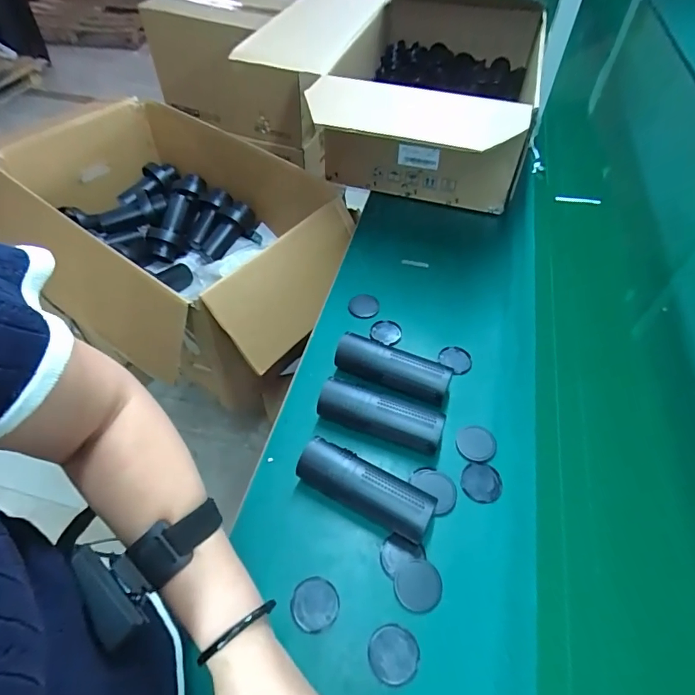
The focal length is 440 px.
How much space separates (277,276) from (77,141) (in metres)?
0.78

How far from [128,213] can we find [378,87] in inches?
26.48

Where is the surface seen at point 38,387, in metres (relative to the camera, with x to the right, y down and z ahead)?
(-0.156, 0.020, 0.223)

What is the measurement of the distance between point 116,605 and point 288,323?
0.56 metres

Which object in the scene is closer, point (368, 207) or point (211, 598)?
point (211, 598)

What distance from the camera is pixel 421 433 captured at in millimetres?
559

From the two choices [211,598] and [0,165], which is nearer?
[211,598]

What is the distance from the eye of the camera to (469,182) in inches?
36.07

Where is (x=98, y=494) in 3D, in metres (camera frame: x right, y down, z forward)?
(-0.168, 0.099, 0.299)

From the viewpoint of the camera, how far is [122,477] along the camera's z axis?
300mm

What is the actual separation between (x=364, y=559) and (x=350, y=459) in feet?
0.37

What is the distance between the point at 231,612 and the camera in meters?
0.31

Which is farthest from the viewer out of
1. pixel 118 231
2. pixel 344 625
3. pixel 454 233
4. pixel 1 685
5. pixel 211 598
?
pixel 118 231

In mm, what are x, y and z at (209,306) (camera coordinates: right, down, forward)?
(-221, -66, 712)

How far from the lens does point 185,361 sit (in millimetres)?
910

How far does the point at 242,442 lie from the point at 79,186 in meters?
0.84

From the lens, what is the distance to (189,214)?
1.11 m

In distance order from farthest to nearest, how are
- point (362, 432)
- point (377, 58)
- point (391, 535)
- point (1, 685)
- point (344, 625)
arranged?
point (377, 58), point (362, 432), point (391, 535), point (344, 625), point (1, 685)

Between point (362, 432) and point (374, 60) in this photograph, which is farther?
point (374, 60)

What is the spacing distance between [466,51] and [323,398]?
3.769 ft

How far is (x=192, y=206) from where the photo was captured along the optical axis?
1112 millimetres

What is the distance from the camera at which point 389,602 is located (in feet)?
1.55

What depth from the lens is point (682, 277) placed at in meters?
1.47
